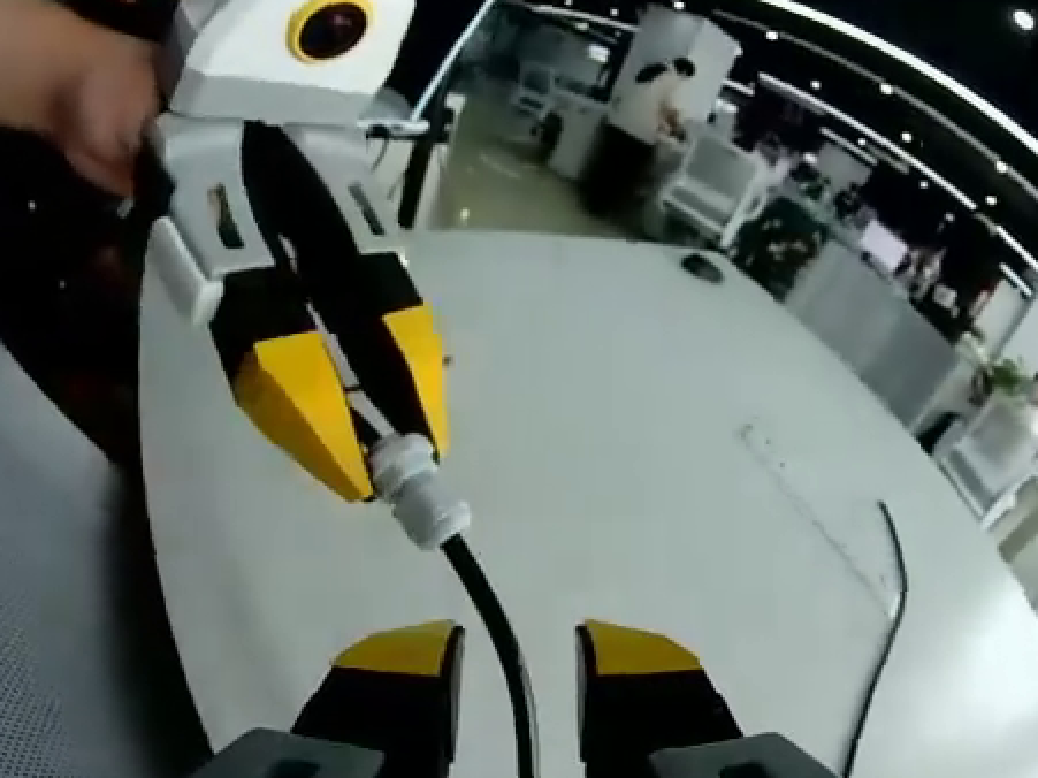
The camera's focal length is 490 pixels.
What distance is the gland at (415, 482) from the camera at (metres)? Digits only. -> 0.125
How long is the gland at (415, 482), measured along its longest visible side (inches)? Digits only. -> 1.3
